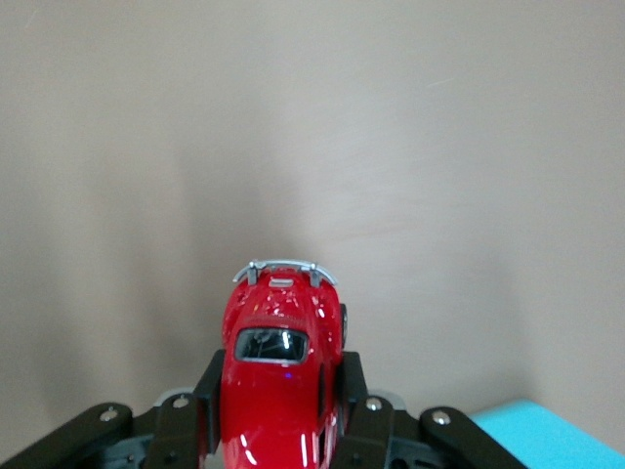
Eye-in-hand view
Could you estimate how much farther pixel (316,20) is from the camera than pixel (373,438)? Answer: 15.0 centimeters
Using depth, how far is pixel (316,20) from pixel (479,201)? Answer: 16.4 centimeters
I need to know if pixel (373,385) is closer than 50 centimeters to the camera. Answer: yes
